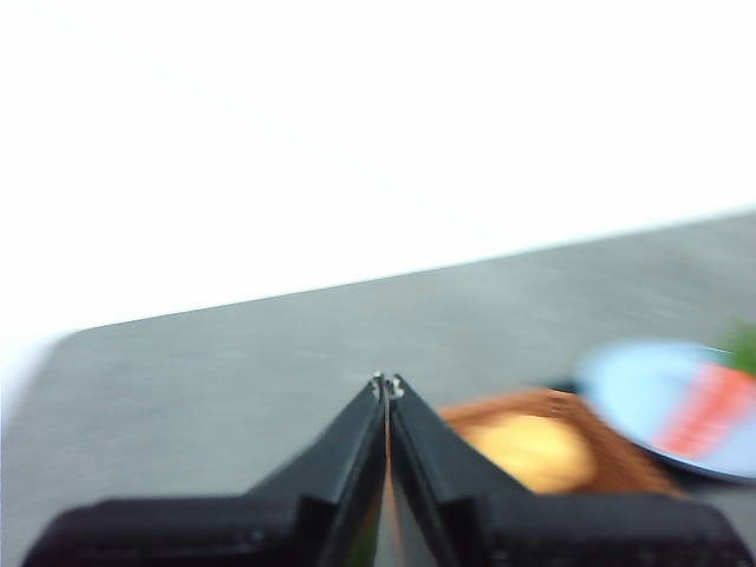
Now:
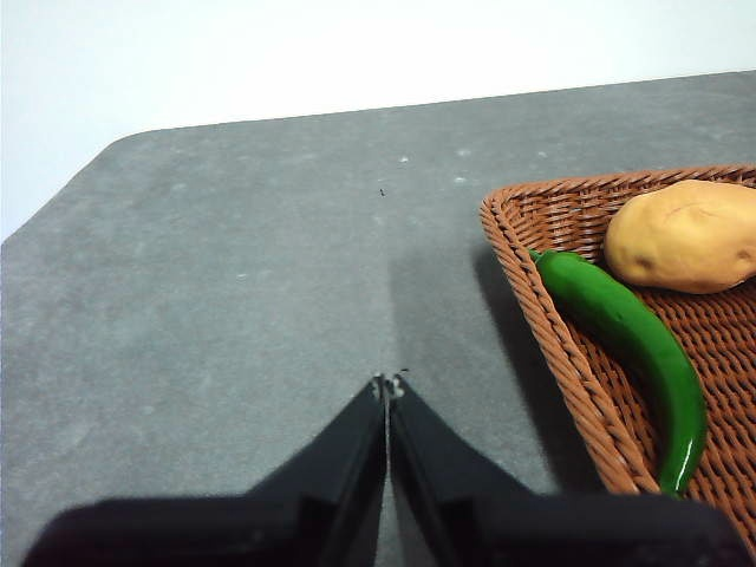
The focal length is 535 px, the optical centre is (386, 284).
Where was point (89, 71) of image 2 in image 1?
[3, 289]
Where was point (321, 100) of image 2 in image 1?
[224, 291]
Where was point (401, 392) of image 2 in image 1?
on the gripper
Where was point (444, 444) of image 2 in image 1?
on the gripper
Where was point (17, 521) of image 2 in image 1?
out of view
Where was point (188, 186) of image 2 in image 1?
[109, 401]
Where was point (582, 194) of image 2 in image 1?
hidden
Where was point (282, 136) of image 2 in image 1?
[191, 331]
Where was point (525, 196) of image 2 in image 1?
hidden
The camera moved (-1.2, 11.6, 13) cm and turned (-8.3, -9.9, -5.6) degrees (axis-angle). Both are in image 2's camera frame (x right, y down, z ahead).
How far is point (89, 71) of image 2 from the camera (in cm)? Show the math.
Match in image 1: (3, 289)
Lens distortion: small
Without the rotation = (3, 289) rotated by (8.3, 9.9, 5.6) degrees = (129, 184)
Parallax in y = 184 - 71 = 113 px
Pixels from centre = 184 - 284 = -100 px
Depth = (focal length × move down - pixels from centre × move ahead) / parallax = (535 × 11.6 - (-100) × 13) / 113 = (6206 - (-1300)) / 113 = 7506 / 113 = 66.4 cm
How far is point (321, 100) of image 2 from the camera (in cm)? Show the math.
Match in image 1: (224, 291)
Lens distortion: small
Without the rotation = (224, 291) rotated by (8.3, 9.9, 5.6) degrees = (324, 203)
Parallax in y = 203 - 100 = 103 px
Pixels from centre = 203 - 284 = -81 px
Depth = (focal length × move down - pixels from centre × move ahead) / parallax = (535 × 11.6 - (-81) × 13) / 103 = (6206 - (-1053)) / 103 = 7259 / 103 = 70.5 cm
